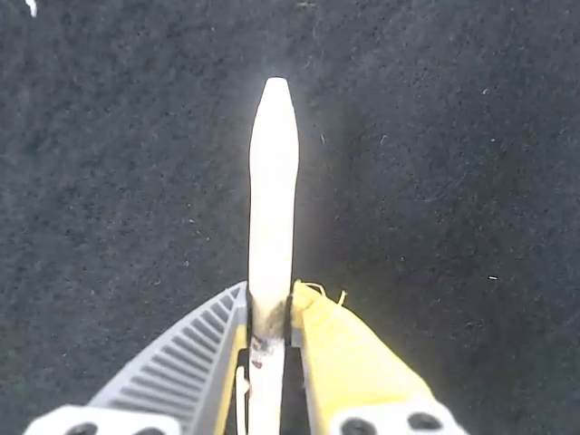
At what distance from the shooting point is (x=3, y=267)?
0.577 feet

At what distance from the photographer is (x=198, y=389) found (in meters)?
0.09

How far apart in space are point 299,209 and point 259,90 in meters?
0.06

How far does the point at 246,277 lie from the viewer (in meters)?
0.20

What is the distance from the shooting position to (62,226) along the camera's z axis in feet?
0.58

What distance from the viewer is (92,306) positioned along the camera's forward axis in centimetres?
18.5

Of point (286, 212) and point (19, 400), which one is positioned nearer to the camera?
point (286, 212)

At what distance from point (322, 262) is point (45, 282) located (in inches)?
4.95

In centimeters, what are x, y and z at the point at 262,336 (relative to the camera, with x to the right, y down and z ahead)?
(-0.9, 4.0, 13.5)

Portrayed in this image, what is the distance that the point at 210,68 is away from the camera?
7.15 inches

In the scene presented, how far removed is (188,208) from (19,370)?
103mm

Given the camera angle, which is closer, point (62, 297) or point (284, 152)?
point (284, 152)

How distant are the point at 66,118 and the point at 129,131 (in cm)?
2.5

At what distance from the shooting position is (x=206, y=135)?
185 millimetres

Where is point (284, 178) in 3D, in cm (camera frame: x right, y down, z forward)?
(-0.2, -1.1, 12.0)

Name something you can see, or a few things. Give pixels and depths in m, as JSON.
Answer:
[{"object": "white pen", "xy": [273, 190], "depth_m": 0.120}]

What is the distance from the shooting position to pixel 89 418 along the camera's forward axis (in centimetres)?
7.3

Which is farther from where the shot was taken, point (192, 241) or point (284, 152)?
point (192, 241)
